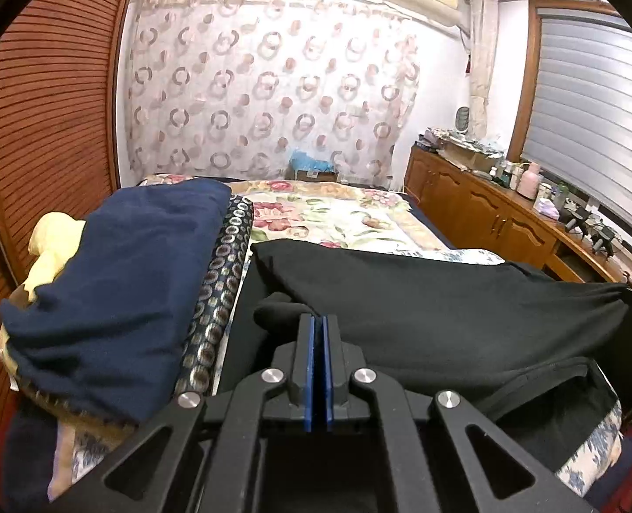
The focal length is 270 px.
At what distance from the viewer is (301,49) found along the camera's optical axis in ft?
4.913

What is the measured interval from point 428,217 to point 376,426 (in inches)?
84.13

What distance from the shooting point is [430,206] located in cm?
195.5

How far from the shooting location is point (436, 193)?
1870 millimetres

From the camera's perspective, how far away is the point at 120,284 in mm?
162

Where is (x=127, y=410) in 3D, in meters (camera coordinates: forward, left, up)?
(0.100, 0.101, -0.083)

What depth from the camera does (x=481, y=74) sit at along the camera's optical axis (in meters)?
1.449

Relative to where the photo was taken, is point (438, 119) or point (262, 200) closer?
point (262, 200)

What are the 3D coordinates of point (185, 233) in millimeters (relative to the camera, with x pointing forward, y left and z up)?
(218, 116, 20)

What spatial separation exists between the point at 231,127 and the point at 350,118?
35.31 inches

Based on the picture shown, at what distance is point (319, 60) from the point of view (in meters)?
1.572

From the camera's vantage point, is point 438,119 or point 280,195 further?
point 438,119

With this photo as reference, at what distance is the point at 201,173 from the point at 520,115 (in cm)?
243.1

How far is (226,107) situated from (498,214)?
6.291ft

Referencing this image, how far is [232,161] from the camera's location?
1867mm

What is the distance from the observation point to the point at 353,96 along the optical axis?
5.791 feet

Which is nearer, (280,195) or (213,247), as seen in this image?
(213,247)
